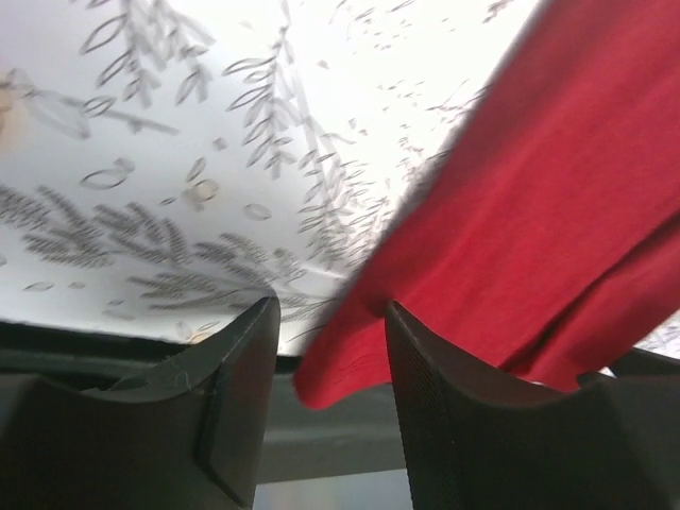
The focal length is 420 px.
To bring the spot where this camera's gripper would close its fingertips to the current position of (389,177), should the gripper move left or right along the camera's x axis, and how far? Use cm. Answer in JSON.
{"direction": "right", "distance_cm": 1.9}

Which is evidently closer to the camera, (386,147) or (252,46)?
(252,46)

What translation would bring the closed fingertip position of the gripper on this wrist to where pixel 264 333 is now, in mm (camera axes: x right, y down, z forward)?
(-18, 3, -30)

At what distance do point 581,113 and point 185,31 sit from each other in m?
0.112

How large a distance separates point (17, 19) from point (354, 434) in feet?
0.843

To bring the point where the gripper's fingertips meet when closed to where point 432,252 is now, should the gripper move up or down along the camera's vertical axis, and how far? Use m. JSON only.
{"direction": "up", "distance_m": 0.020}

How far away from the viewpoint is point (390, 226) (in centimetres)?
14.1

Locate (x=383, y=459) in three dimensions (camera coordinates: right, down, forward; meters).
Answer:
(0.040, 0.157, 0.325)

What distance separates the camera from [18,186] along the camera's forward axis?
0.306 ft

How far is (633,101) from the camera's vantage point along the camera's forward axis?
0.423 ft

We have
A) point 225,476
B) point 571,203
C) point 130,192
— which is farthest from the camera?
point 571,203

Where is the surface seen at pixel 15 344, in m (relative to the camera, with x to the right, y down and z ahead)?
(-0.099, 0.027, 0.129)

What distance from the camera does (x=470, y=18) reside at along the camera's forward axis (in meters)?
0.098

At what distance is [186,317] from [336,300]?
0.179 feet

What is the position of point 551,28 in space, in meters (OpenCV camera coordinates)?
(0.056, -0.059, 0.105)

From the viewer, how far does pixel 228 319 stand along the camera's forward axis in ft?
0.487

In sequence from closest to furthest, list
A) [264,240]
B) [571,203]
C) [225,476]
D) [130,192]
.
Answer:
[225,476]
[130,192]
[264,240]
[571,203]

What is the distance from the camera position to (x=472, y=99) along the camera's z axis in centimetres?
11.5

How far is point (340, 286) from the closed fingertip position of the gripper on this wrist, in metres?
0.011

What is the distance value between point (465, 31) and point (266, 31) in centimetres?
4.9

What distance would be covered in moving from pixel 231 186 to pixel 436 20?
0.211 ft

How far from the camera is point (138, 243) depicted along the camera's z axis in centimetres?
11.4

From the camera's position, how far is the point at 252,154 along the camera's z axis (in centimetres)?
10.6

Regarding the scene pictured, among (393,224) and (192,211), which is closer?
(192,211)

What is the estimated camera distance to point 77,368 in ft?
0.483

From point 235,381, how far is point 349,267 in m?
0.072

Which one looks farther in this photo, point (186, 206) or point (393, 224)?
point (393, 224)
